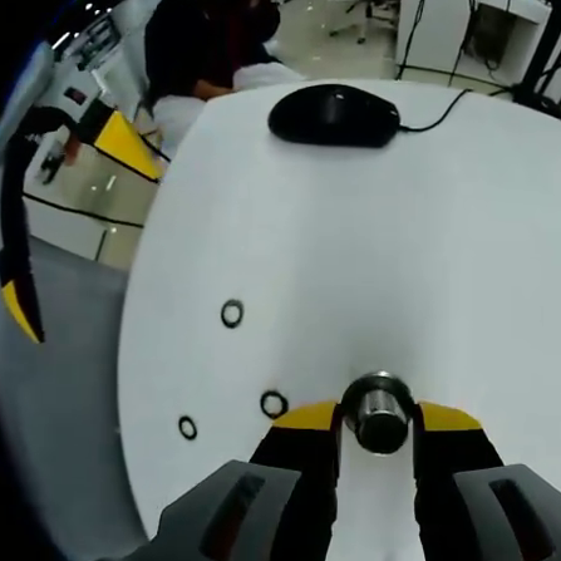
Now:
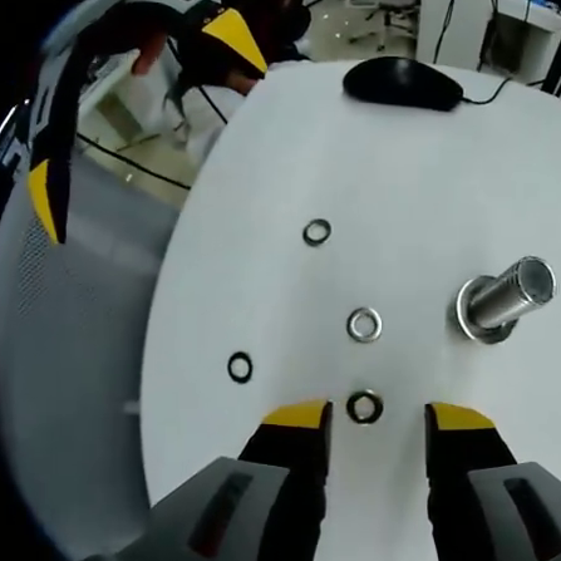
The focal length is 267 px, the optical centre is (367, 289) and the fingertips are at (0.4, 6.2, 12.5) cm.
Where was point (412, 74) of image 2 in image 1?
[343, 108]
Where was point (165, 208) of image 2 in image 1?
[116, 273]
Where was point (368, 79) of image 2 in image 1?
[293, 117]
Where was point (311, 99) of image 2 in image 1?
[238, 142]
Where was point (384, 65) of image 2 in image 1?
[314, 98]
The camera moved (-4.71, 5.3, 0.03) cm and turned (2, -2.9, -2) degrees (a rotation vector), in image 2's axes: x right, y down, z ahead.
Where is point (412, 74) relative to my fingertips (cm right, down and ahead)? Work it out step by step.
In image 1: (343, 108)
Lens distortion: too large to triangulate
Depth by eye ≈ 17.9 cm
Right of the camera ≈ 4.0 cm
Down from the camera ≈ -19.2 cm
From the fingertips = (right, down, depth) − fingertips = (4.0, -19.2, 17.9) − (0.4, 6.2, 12.5) = (3.6, -25.4, 5.4) cm
Is that point where the fingertips would close? no
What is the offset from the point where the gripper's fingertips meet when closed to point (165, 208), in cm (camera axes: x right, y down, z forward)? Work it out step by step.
In image 1: (116, 273)
Lens distortion: too large to triangulate
Depth by eye ≈ 17.2 cm
Right of the camera ≈ -17.4 cm
Down from the camera ≈ -6.9 cm
From the fingertips = (right, down, depth) − fingertips = (-17.4, -6.9, 17.2) − (0.4, 6.2, 12.5) = (-17.8, -13.1, 4.7) cm
Is that point where the fingertips would close? no
